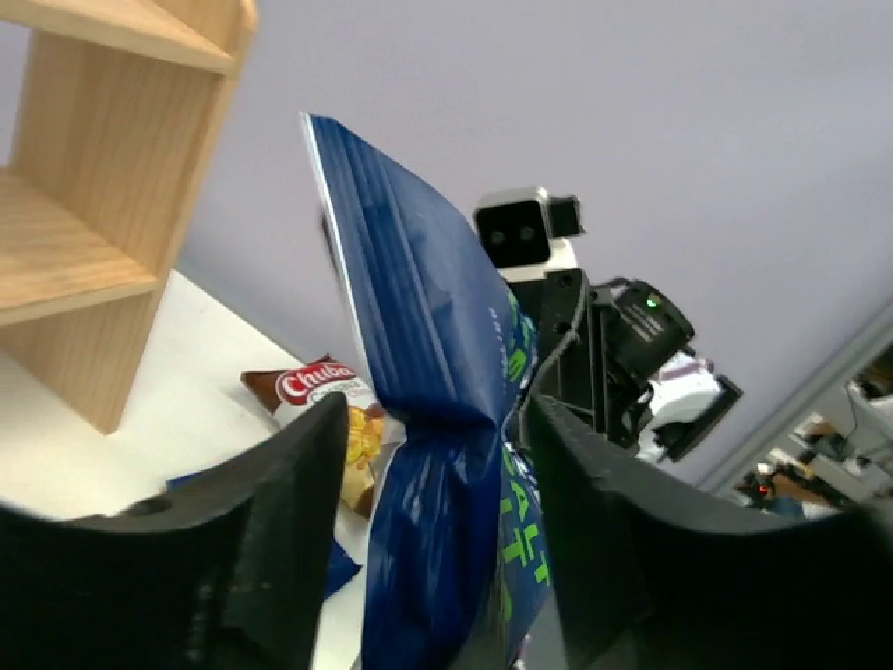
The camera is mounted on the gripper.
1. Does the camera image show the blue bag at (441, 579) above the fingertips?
no
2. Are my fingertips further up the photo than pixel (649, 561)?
yes
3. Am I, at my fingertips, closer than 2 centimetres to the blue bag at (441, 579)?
no
